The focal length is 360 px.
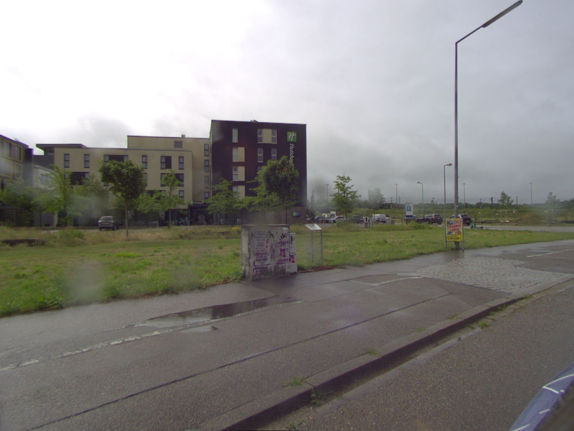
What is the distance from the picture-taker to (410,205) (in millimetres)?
46551

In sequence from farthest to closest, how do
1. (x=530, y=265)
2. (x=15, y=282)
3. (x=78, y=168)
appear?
(x=78, y=168)
(x=530, y=265)
(x=15, y=282)

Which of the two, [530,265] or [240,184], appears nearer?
[530,265]

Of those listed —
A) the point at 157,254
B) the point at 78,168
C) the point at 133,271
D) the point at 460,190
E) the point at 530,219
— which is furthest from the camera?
the point at 78,168

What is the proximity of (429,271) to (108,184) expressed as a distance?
18.4m

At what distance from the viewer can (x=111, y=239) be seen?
64.8ft

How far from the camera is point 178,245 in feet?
55.4

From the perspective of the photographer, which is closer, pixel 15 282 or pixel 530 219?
pixel 15 282

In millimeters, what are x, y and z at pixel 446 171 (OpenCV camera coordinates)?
(18677, -5027, 42801)

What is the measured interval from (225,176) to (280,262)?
49561mm

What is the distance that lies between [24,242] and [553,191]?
8546cm

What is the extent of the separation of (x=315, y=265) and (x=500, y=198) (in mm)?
79675

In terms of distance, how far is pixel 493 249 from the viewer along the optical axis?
14.5 metres

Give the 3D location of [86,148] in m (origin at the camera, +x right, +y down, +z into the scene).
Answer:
(-34.72, -11.09, 59.88)

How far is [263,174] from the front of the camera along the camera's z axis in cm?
2695

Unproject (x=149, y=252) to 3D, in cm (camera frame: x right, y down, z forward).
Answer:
(-558, 143, 1418)

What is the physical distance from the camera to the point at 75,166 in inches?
2338

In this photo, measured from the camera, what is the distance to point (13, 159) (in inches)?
2532

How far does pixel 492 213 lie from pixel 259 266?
54515 mm

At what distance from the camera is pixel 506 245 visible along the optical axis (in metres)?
17.0

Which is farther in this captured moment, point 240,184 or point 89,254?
point 240,184

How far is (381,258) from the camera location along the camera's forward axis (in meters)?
11.1

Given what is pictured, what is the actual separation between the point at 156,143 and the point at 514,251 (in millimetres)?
63072
